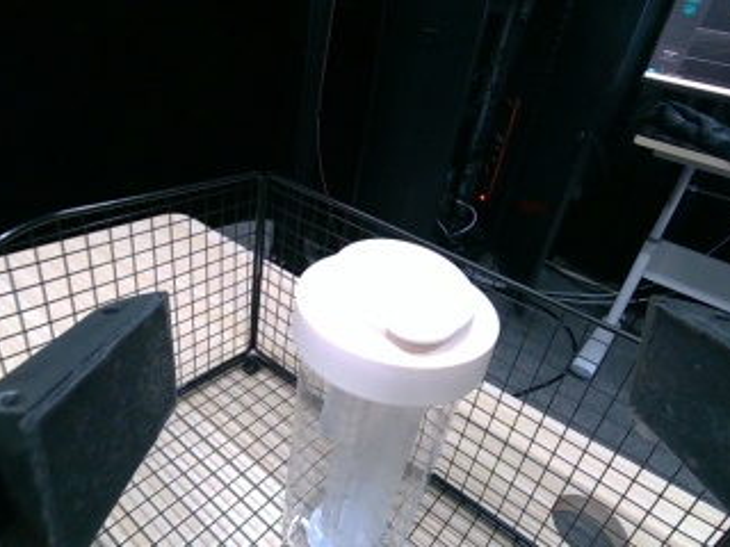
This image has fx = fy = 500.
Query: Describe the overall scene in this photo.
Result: A clear container with a white top stands inside a black wire basket, with two dark gripper fingers on either side. The basket rests on a light wood-grain surface. Behind it is a dark room with cables, a desk leg and part of a screen.
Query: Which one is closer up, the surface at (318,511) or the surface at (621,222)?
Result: the surface at (318,511)
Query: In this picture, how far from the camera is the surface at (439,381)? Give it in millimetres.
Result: approx. 176 millimeters
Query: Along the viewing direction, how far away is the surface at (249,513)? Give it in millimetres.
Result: approx. 297 millimeters
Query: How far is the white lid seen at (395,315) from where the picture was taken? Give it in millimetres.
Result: approx. 177 millimeters
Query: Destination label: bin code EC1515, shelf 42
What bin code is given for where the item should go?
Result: EC1515
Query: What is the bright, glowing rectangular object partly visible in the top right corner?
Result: It is part of a display screen.
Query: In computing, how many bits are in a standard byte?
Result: Eight bits
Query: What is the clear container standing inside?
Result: It is standing inside a black wire basket.
